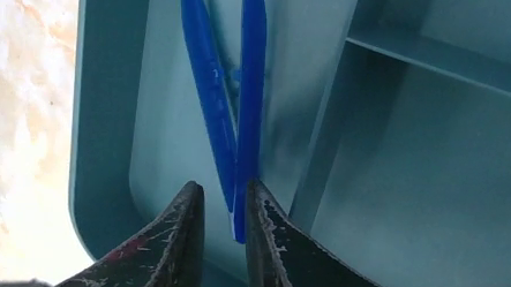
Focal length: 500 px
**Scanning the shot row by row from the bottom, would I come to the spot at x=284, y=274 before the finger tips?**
Yep.

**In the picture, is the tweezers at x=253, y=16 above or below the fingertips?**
Above.

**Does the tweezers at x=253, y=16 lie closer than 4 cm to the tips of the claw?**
Nope.

